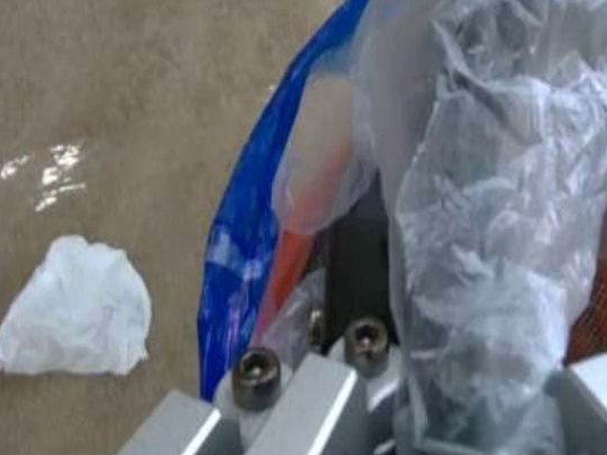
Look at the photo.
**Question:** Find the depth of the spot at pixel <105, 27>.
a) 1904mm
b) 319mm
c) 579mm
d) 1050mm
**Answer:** c

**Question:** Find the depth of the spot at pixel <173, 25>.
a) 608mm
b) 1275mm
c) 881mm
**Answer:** a

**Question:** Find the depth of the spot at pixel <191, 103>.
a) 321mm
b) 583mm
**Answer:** b

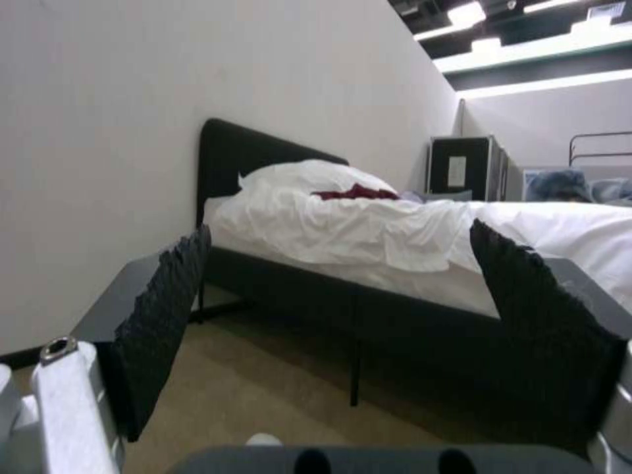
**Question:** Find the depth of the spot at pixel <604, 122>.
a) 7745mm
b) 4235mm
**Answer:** b

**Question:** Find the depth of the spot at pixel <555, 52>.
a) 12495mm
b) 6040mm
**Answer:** b

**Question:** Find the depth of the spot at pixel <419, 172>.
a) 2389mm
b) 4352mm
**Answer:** b

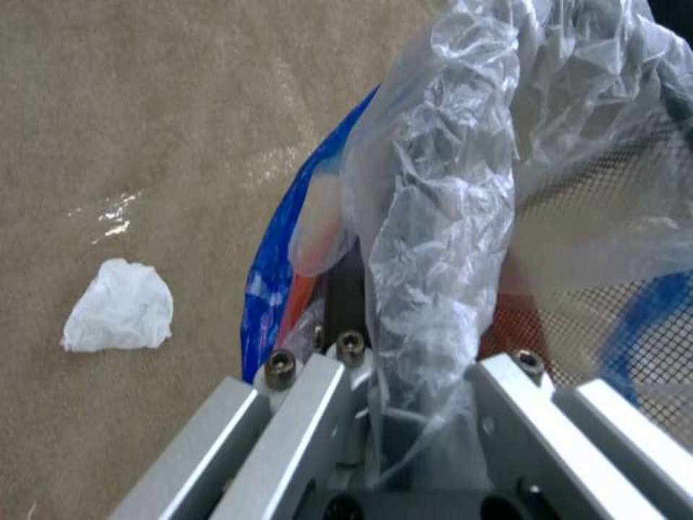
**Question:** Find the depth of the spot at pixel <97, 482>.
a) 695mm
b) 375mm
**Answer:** b

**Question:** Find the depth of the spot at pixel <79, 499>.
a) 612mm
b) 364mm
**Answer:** b

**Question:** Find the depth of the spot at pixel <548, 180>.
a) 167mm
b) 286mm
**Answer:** a

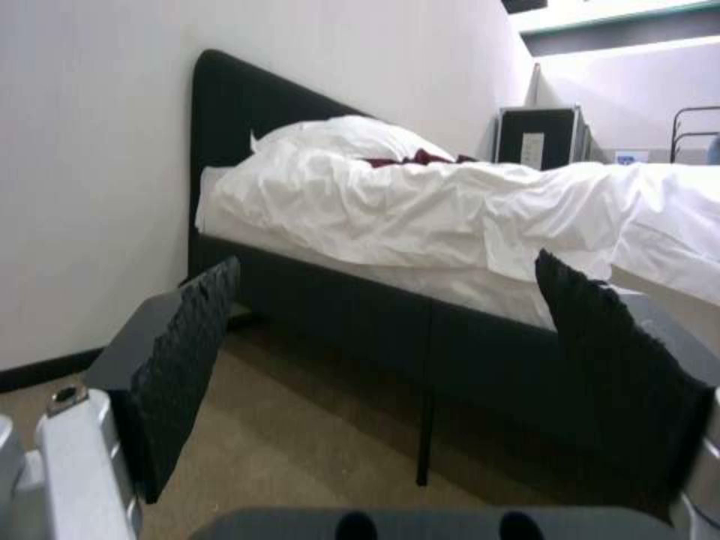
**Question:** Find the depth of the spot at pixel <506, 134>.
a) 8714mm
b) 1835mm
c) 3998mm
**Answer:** c

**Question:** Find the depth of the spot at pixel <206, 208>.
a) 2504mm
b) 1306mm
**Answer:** b

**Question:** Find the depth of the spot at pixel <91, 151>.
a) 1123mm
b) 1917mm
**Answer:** a

